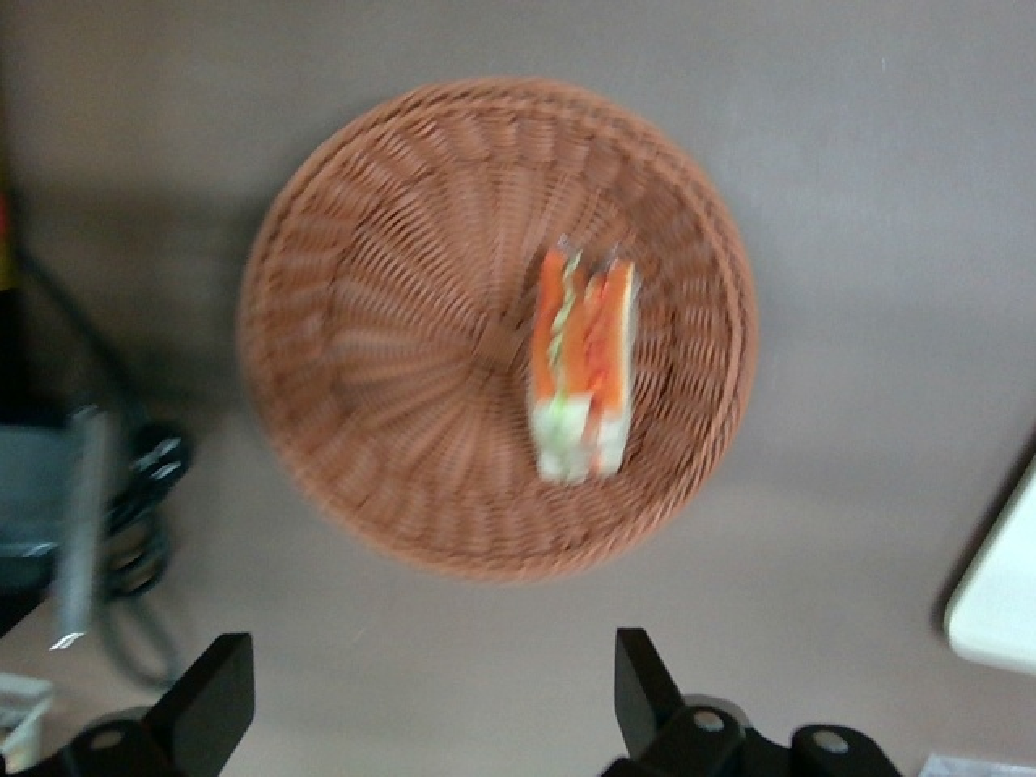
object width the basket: 28.7 cm
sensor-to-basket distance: 39.6 cm
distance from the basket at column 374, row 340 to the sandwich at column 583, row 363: 14.6 cm
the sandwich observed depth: 32.3 cm
